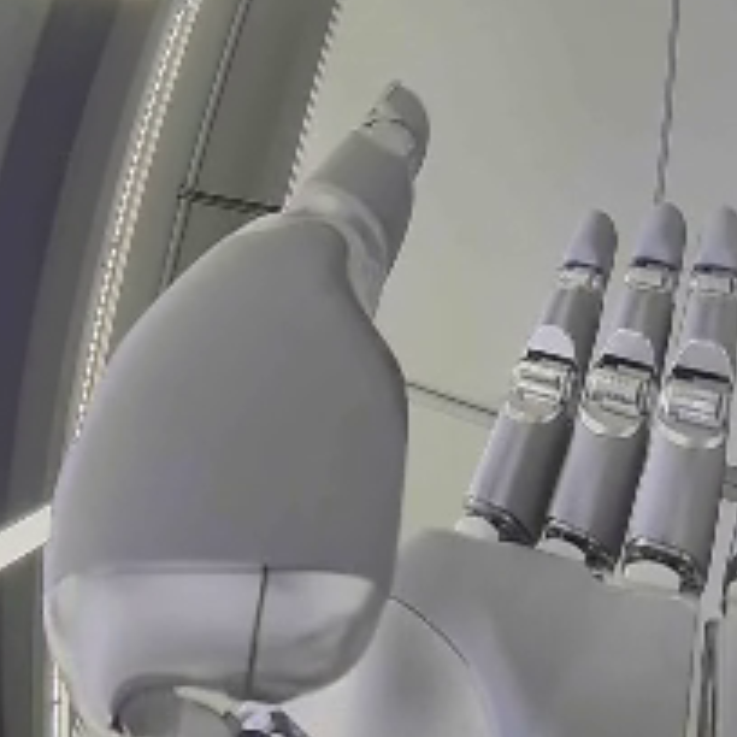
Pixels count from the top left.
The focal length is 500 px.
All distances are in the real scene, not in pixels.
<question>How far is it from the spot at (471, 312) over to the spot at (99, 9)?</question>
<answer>61.7 in.</answer>
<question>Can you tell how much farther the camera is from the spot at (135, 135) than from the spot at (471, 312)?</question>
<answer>15.4 in.</answer>
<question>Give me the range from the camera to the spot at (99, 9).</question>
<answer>56.3 in.</answer>
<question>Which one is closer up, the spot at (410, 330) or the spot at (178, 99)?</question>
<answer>The spot at (410, 330).</answer>
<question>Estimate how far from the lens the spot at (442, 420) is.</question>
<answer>38.6 in.</answer>
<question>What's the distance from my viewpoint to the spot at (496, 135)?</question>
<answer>36.6 in.</answer>
